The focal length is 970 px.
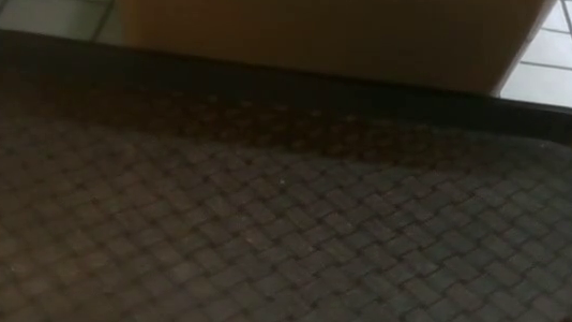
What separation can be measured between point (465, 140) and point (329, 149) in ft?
0.202

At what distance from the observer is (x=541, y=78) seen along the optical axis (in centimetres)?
47.4

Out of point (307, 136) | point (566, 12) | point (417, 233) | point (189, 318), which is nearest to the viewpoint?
point (189, 318)

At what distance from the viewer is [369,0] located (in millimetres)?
384

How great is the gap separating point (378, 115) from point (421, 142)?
0.92 inches

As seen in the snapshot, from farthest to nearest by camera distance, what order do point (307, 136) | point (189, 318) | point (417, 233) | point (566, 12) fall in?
point (566, 12)
point (307, 136)
point (417, 233)
point (189, 318)

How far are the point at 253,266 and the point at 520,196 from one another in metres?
0.117

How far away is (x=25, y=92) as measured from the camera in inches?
16.04

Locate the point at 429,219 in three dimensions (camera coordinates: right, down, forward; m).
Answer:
(0.054, 0.022, 0.366)

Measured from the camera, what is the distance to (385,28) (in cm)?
39.7

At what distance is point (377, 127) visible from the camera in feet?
1.356

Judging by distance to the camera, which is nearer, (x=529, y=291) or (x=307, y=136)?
(x=529, y=291)

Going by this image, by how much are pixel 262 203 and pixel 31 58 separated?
0.124 m

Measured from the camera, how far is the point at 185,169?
376mm

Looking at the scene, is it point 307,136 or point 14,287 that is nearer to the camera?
point 14,287

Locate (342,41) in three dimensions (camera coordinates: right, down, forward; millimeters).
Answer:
(24, -50, 405)

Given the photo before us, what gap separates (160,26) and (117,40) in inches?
1.98

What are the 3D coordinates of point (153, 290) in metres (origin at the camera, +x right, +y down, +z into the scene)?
(-0.043, 0.042, 0.324)

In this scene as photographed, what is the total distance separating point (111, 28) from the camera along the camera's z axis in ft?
1.516

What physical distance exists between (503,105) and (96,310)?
0.201 m

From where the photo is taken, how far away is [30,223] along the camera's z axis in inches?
13.56

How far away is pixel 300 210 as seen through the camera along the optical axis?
1.193 feet
